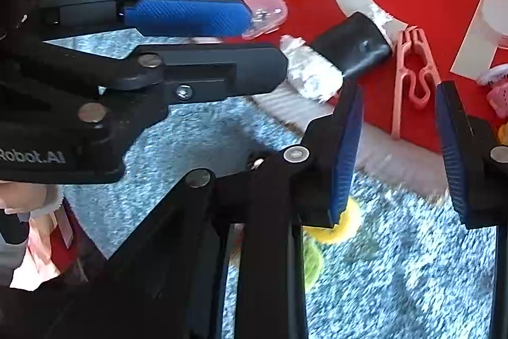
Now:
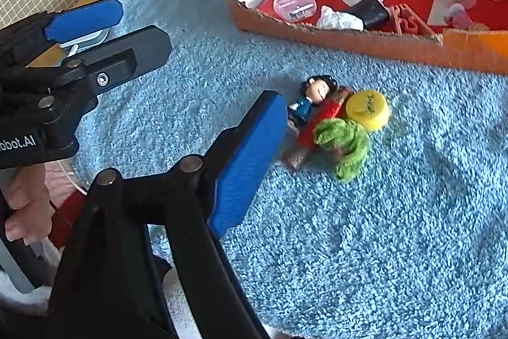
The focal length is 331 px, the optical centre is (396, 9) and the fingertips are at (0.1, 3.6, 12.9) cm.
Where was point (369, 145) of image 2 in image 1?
[326, 259]
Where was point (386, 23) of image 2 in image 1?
[383, 65]
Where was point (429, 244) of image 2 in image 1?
out of view
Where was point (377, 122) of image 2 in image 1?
[341, 234]
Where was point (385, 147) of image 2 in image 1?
[345, 265]
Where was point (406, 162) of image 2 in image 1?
[366, 290]
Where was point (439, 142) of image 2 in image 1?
[413, 277]
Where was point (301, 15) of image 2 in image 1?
[262, 26]
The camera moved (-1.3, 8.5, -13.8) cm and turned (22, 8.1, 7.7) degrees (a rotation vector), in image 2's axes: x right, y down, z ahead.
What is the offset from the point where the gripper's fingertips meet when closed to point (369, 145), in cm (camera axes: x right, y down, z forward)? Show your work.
In image 1: (326, 259)
Lens distortion: too large to triangulate
Depth ≈ 20.7 cm
Right of the camera ≈ -1.8 cm
Down from the camera ≈ 9.1 cm
From the fingertips = (right, down, depth) - fingertips = (-1.8, 9.1, 20.7) - (0.1, 3.6, 12.9) = (-1.9, 5.5, 7.8) cm
If I closed now, would that point be between the fingertips? no
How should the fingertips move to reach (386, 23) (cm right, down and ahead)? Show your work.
In image 1: (383, 65)
Lens distortion: small
With the camera's turn undone = (383, 65) rotated by (-22, -8.1, -7.7) degrees = (348, 220)
Shift in y = 220 - 23 = 197 px
Pixels from centre = 220 - 9 = 211 px
Depth = (focal length * move down - pixels from centre * move ahead) / shift = (331 * 8.5 - 211 * (-13.8)) / 197 = (2813.5 - (-2911.8)) / 197 = 5725.3 / 197 = 29.1 cm
Right of the camera = (x - centre x) * depth / focal length = (386 - 396) * 29.1 / 331 = -0.9 cm
Down from the camera = (y - centre y) * depth / focal length = (23 - 9) * 29.1 / 331 = 1.2 cm
From the fingertips = (right, down, depth) - fingertips = (-0.9, 1.2, 29.1) - (0.1, 3.6, 12.9) = (-1.0, -2.4, 16.2) cm
If I closed now, would that point be between the fingertips? no
